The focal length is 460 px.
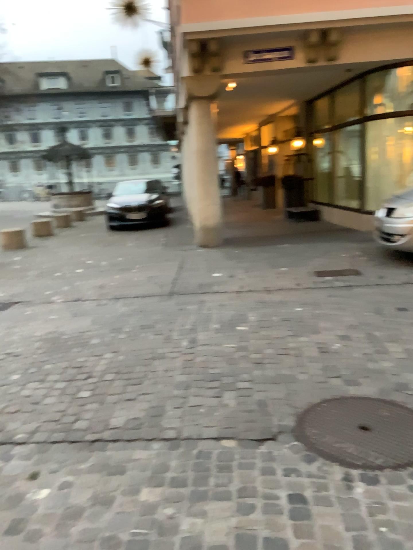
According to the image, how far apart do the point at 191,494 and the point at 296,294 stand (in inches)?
124

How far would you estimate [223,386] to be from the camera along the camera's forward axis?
2984 millimetres

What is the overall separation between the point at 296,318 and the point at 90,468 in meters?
2.42

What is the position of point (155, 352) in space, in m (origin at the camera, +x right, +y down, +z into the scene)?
(-0.40, 0.65, 3.61)

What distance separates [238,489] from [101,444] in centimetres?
82

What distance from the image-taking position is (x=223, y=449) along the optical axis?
91.7 inches

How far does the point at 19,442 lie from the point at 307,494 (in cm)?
156

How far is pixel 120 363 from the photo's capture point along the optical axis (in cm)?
345

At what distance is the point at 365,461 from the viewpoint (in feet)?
7.08

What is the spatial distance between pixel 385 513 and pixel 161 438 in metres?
1.14

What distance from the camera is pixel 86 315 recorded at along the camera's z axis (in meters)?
4.62

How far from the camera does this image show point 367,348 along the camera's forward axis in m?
3.39

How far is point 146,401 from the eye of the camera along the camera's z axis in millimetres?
2861

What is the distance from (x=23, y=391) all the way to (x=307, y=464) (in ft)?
6.45

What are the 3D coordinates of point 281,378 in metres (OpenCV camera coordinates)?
(0.50, 0.72, 3.05)

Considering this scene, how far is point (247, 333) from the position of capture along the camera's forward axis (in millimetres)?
3867

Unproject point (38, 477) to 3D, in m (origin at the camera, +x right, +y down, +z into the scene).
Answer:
(-0.80, 1.00, 2.20)

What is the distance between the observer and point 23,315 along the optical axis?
475 cm
